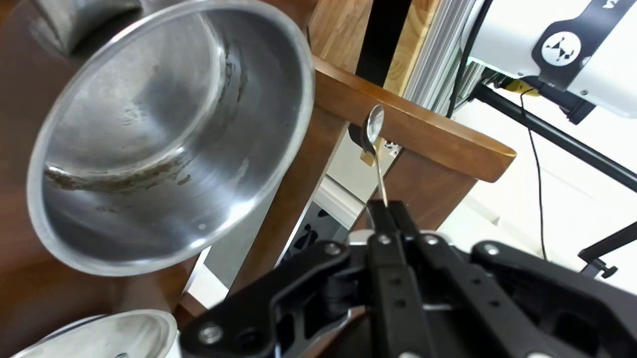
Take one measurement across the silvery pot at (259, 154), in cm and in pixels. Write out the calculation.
Actual size ≈ 14.0 cm
Edges: (44, 246), (294, 24)
Size in pixels = √((294 - 44)² + (246 - 24)²) = 334 px
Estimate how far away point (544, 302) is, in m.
0.104
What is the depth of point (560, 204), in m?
1.884
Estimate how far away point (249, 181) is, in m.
0.252
